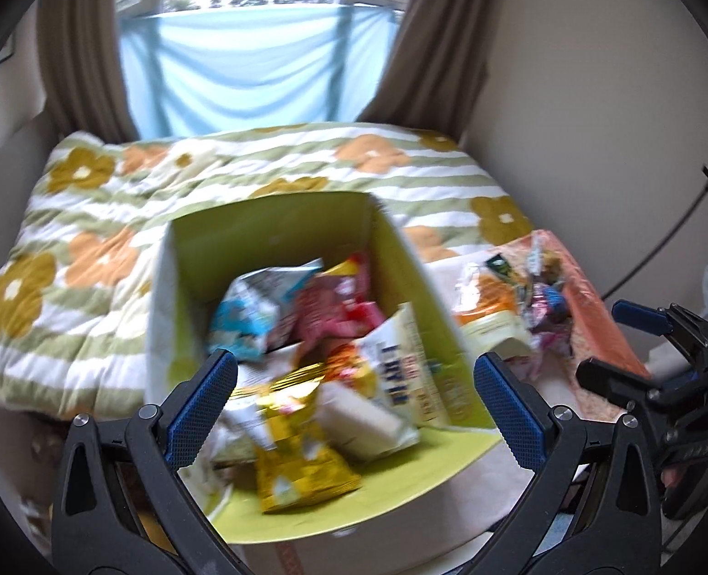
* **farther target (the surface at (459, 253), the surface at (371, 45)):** The surface at (371, 45)
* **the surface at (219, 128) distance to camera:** 1.09 m
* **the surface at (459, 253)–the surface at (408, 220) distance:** 0.17 m
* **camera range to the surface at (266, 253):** 0.34 m
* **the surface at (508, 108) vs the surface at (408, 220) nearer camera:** The surface at (408, 220)
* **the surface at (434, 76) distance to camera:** 1.09 m
